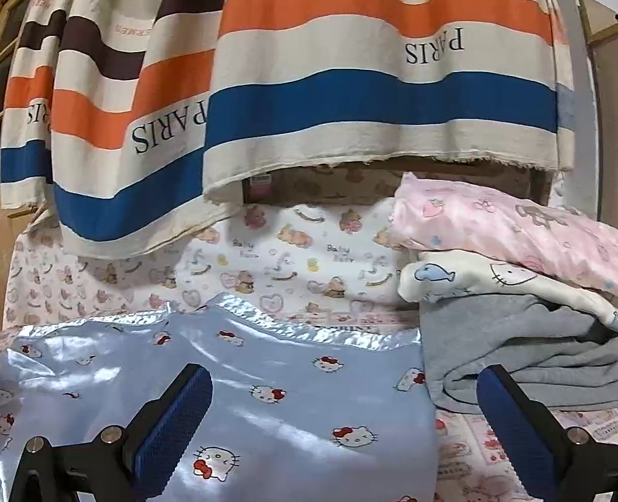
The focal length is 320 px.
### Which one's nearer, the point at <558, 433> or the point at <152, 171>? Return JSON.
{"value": "point at <558, 433>"}

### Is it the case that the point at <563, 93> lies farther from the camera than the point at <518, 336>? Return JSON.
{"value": true}

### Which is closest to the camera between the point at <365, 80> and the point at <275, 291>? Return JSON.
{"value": "point at <365, 80>"}

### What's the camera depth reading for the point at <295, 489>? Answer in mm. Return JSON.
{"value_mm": 153}

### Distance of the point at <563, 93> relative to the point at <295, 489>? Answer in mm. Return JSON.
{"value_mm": 527}

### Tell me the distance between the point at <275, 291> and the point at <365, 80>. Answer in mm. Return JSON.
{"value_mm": 302}

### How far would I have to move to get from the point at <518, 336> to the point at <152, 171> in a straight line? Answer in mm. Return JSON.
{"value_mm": 434}

